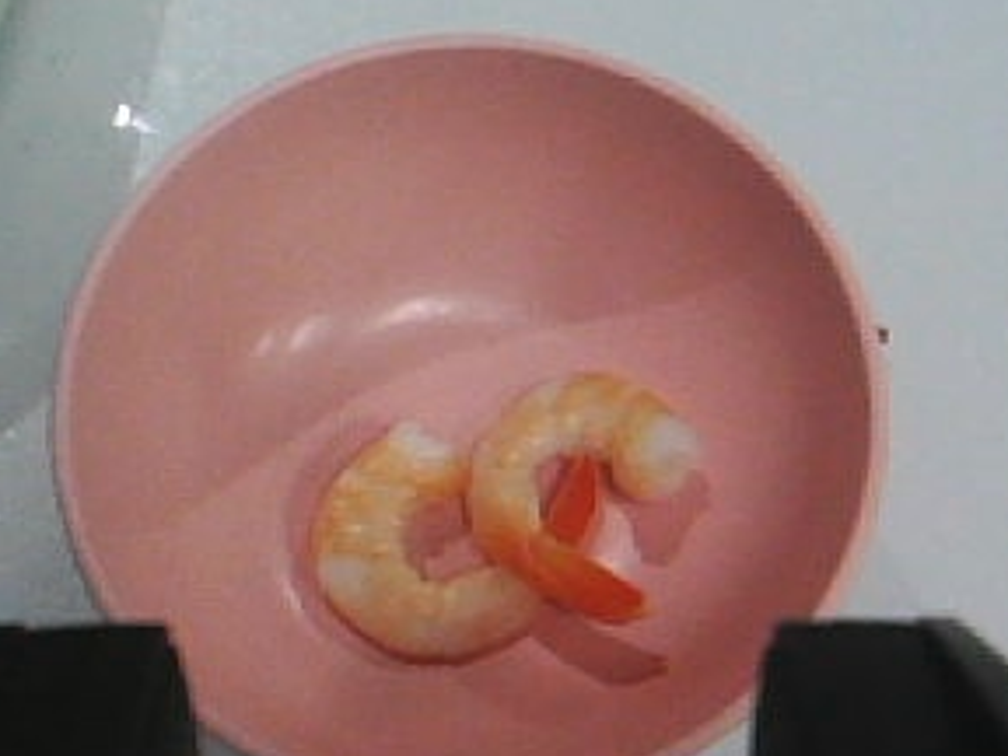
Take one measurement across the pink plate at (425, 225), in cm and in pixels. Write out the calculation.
True span ≈ 13.4 cm
Opposite edges: (225, 734), (706, 110)
Span in the image = √((706 - 225)² + (734 - 110)²) = 788 px
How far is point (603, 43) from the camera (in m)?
0.379
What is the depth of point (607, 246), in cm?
33.1
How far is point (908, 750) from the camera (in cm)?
9.9
